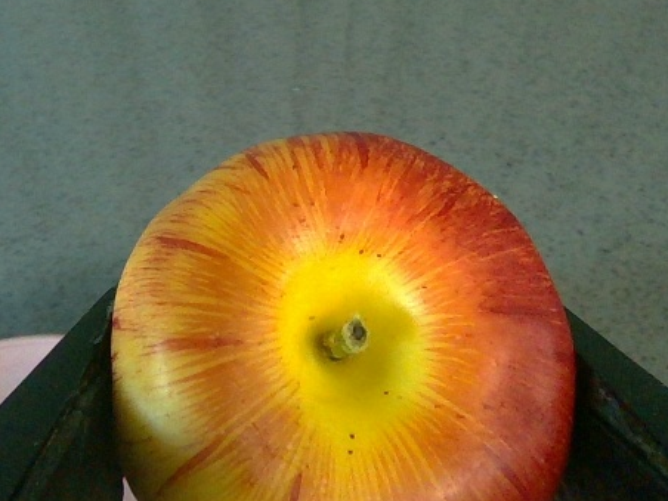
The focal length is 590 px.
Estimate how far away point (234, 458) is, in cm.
6.8
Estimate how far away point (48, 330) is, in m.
0.28
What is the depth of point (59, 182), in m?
0.34
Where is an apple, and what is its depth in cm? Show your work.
Location: (342, 334)
Endpoints: (113, 324), (566, 324)
Apparent size = 566 - 113 = 453 px
Actual size ~ 6.0 cm
Depth = focal length * actual size / apparent size = 590 * 6.0 / 453 = 7.8 cm
